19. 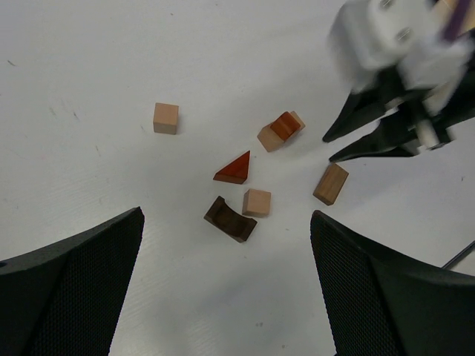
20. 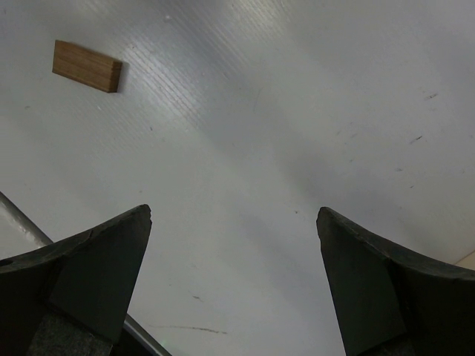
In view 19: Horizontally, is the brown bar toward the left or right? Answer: right
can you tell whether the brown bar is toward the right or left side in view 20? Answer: left
